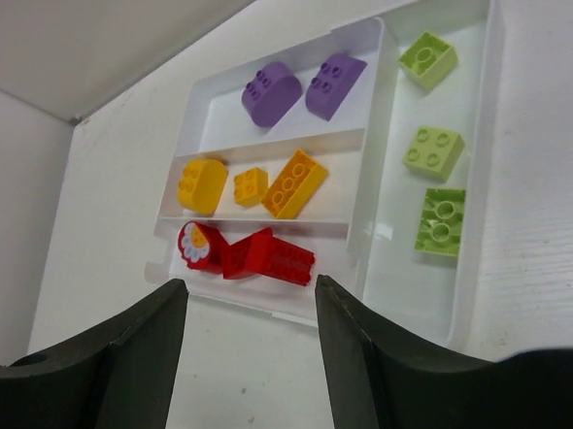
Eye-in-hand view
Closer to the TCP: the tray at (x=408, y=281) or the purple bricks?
The tray.
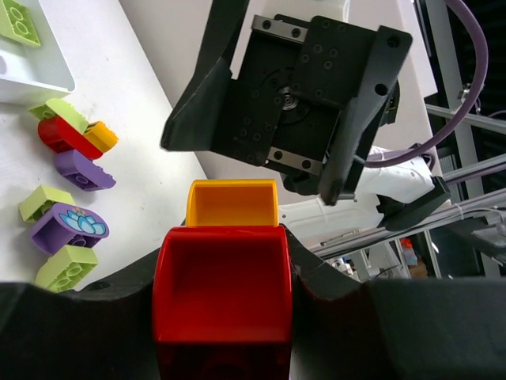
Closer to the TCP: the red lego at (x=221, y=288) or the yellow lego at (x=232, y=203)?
The yellow lego.
